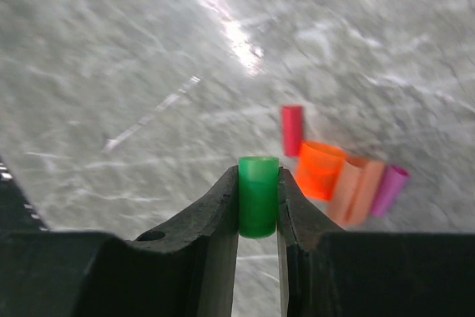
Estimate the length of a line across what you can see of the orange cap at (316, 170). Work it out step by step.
True span ~ 2.4 cm
Endpoints: (298, 164), (336, 177)
Apparent span = sqrt((336 - 298)**2 + (177 - 164)**2) = 40 px
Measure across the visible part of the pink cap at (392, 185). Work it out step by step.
True span ~ 3.1 cm
Endpoints: (380, 216), (399, 167)
Apparent span = sqrt((399 - 380)**2 + (216 - 167)**2) = 53 px
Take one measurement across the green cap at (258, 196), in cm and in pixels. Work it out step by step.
True span ~ 3.2 cm
Endpoints: (258, 156), (258, 237)
Apparent span = 237 - 156 = 81 px
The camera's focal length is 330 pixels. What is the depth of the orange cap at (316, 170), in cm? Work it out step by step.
Distance from the camera = focal length * true span / apparent span = 330 * 2.4 / 40 = 19.8 cm
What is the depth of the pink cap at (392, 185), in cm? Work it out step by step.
Distance from the camera = focal length * true span / apparent span = 330 * 3.1 / 53 = 19.3 cm
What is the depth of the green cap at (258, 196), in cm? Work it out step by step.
Distance from the camera = focal length * true span / apparent span = 330 * 3.2 / 81 = 13.0 cm
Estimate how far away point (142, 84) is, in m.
0.227
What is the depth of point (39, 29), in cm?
24.1
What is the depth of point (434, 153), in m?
0.184
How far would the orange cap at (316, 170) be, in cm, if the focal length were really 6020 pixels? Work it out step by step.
Distance from the camera = focal length * true span / apparent span = 6020 * 2.4 / 40 = 361.2 cm
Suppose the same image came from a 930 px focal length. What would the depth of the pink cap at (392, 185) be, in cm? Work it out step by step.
Distance from the camera = focal length * true span / apparent span = 930 * 3.1 / 53 = 54.4 cm
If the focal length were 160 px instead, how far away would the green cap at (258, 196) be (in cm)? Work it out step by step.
Distance from the camera = focal length * true span / apparent span = 160 * 3.2 / 81 = 6.3 cm
